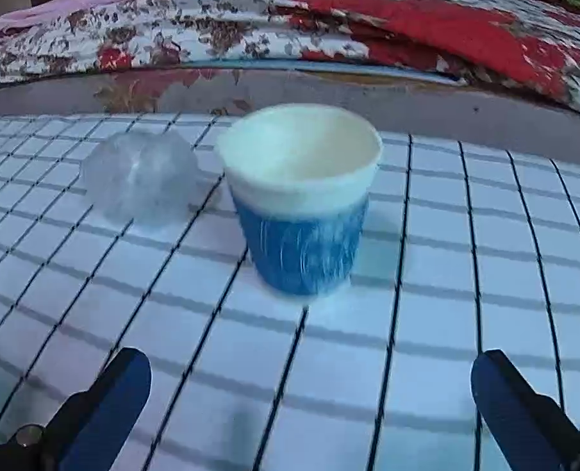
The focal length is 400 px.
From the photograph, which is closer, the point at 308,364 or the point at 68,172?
the point at 308,364

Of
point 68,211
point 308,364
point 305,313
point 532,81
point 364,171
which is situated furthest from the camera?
point 532,81

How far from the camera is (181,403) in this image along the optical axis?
16.4 centimetres

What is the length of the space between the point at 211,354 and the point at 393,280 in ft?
0.34

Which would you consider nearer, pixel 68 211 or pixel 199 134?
pixel 68 211

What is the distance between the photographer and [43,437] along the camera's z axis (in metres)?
0.06

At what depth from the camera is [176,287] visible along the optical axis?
21.7cm

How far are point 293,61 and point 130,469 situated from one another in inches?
14.89

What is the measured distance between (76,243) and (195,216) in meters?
0.09

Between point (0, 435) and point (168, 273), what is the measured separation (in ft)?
0.46

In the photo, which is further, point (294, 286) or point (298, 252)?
point (294, 286)

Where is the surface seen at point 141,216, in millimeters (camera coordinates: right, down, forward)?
(-101, -13, 253)

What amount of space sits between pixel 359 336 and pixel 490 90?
0.973ft

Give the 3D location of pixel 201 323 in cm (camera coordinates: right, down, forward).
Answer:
(-4.6, 4.5, 19.8)

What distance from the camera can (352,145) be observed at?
17.4 cm

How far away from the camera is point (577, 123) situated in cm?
31.5

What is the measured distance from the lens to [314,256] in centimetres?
17.0

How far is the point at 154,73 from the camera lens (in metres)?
0.42

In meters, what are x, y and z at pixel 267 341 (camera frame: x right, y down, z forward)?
(-0.011, 0.052, 0.188)

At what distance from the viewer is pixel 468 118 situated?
13.87 inches

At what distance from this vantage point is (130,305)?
0.682ft

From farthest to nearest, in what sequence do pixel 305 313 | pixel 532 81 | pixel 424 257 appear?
pixel 532 81 > pixel 424 257 > pixel 305 313

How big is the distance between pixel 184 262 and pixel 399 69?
28.2cm
